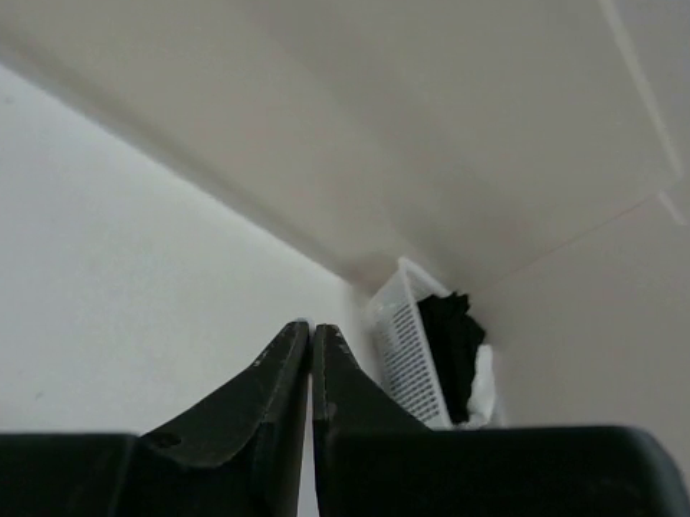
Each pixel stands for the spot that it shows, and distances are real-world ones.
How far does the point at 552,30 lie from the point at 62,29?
569 millimetres

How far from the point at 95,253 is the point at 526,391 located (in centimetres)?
75.4

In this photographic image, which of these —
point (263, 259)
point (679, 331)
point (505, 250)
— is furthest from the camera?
point (505, 250)

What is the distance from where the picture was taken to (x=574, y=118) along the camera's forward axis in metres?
0.813

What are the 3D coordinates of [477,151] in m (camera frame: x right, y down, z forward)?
(0.194, -0.156, 0.831)

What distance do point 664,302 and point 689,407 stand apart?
0.552ft

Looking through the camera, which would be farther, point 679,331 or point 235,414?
point 679,331

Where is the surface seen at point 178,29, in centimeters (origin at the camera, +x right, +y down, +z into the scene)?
(-18.3, -25.2, 61.6)

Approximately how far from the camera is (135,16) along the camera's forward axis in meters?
0.596

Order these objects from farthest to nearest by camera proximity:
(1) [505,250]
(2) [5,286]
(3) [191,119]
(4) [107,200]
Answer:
(1) [505,250] > (3) [191,119] > (4) [107,200] > (2) [5,286]

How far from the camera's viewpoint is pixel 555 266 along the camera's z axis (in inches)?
41.30

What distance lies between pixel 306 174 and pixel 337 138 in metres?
0.075

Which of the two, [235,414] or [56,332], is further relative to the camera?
[56,332]

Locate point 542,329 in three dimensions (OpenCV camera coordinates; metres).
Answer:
(0.355, 0.128, 1.014)

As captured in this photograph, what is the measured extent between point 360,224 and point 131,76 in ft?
1.365

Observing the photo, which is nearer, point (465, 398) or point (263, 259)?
point (263, 259)

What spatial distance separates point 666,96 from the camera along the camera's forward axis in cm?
82.4

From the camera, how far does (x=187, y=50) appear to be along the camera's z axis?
635mm

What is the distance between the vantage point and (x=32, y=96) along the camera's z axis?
23.69 inches

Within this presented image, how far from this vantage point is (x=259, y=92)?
0.695 m

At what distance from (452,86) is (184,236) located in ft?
1.287

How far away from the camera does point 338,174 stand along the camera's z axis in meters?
0.824

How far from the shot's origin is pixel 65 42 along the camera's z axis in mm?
604
